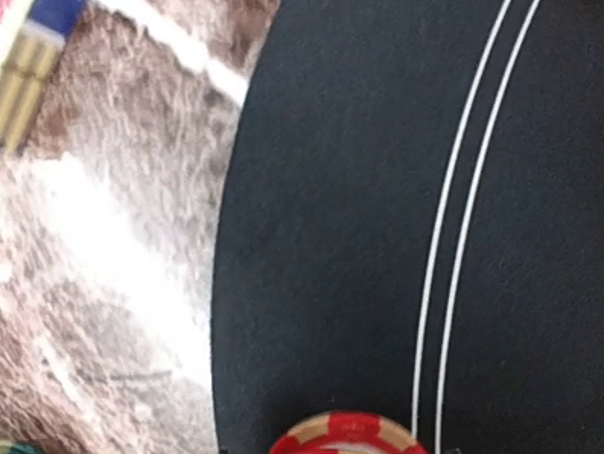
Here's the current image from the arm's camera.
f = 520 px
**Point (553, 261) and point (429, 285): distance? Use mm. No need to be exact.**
Around 27 millimetres

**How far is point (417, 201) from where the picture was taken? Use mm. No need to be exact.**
Around 104 millimetres

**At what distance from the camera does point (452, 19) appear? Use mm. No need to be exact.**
Around 100 millimetres

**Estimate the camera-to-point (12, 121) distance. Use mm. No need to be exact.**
Around 107 millimetres

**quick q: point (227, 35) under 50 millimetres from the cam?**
No

